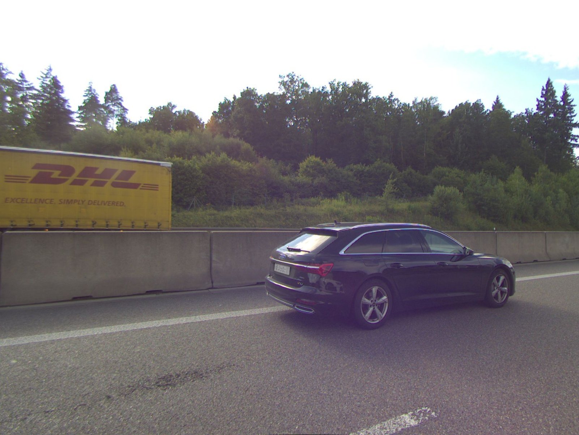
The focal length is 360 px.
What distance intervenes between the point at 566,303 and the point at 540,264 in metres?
6.69

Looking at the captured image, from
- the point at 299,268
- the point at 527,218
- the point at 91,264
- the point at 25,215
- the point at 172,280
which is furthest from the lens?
the point at 527,218

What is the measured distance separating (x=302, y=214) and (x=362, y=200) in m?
12.1

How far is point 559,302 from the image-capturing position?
254 inches

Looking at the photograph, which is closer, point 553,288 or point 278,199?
point 553,288

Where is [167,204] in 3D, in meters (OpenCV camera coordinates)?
(-5.89, -0.57, 17.56)

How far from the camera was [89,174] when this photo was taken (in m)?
16.0

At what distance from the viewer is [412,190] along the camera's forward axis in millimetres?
54824

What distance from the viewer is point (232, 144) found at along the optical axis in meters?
62.1

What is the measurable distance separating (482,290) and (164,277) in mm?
6052

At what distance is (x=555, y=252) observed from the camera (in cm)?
1467

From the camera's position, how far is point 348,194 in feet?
149

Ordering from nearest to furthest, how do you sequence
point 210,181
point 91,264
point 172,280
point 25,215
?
point 91,264 → point 172,280 → point 25,215 → point 210,181

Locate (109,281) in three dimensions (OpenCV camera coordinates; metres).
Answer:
(-3.36, 1.15, 6.84)

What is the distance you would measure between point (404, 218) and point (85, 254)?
38015 mm

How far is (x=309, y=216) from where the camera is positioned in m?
34.6

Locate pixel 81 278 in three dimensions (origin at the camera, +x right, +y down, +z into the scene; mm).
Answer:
(-3740, 1068, 6649)

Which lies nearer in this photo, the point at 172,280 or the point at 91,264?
the point at 91,264

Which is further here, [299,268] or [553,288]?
[553,288]

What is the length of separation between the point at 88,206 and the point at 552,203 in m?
68.0

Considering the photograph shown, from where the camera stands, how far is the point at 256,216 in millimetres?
31760

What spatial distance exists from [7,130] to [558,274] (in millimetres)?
66724

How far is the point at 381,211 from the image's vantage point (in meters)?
40.3
